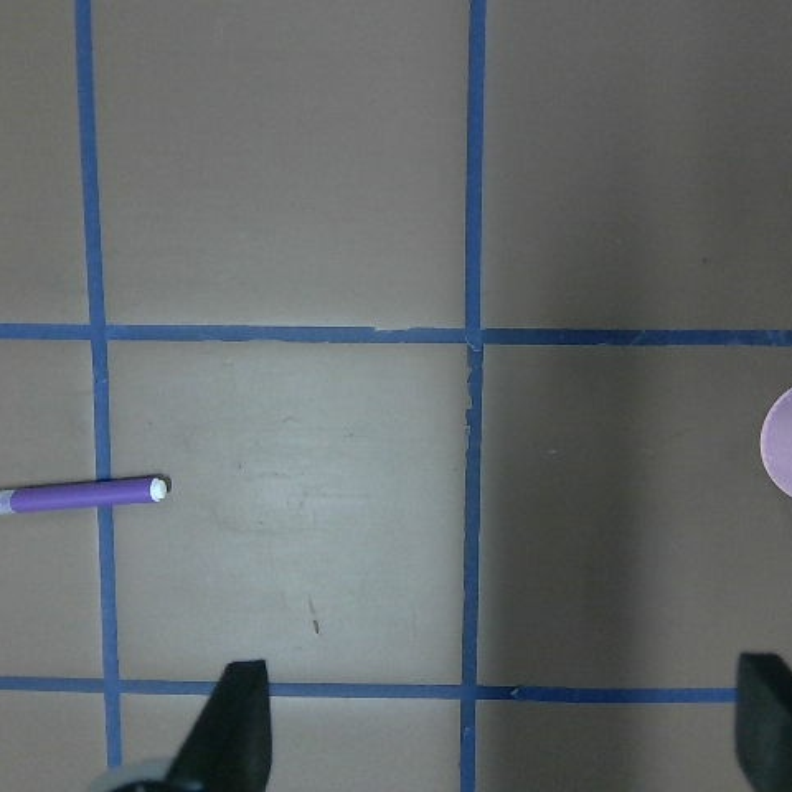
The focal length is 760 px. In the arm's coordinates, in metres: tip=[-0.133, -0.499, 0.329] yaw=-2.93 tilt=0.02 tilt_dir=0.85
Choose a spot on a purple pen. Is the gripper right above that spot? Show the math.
Purple pen: at (124, 490)
Spot straight below the gripper: (466, 426)
Offset right in the picture ≈ -0.220 m
Offset up in the picture ≈ -0.038 m
Picture right, in the arm's axes = (cos(yaw), sin(yaw)) = (cos(-2.93), sin(-2.93)) = (-0.978, -0.210)
Picture up, in the arm's axes = (-sin(yaw), cos(yaw)) = (0.210, -0.978)
Move = offset right * picture right + offset up * picture up = -0.220 * (-0.978, -0.210) + (-0.038) * (0.210, -0.978) = (0.207, 0.083) m
Goal = tip + move = (-0.133, -0.499) + (0.207, 0.083) = (0.074, -0.416) m
Length of the move = sqrt(0.207^2 + 0.083^2) = 0.223 m
Lined up (within 0.02 m)? 0.223 >= 0.02, so no
